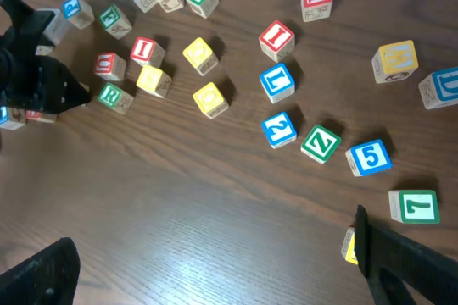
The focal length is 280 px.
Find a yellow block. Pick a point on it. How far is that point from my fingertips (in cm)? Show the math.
Where the fingertips would meet: pixel (206, 252), depth ≈ 9.5 cm
Yellow block: pixel (398, 53), depth ≈ 27.3 cm
Ahead = object depth - fingertip depth = 27.3 - 9.5 = 17.8 cm
Right of the fingertips ≈ 19.1 cm
Down from the fingertips ≈ -13.3 cm
Straight-line distance = √(ahead² + right² + down²) = √(17.8² + 19.1² + (-13.3)²) = 29.3 cm
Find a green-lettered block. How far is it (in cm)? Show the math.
Location: (322, 141)
Edges: (307, 135), (333, 152)
Size in pixels = √((333 - 307)² + (152 - 135)²) = 31 px
Real size ≈ 3.0 cm
Depth = focal length × real size / size in pixels = 280 × 3.0 / 31 = 27.1 cm
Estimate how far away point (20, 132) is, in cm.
45.8
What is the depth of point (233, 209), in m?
0.34
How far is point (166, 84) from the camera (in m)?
0.37
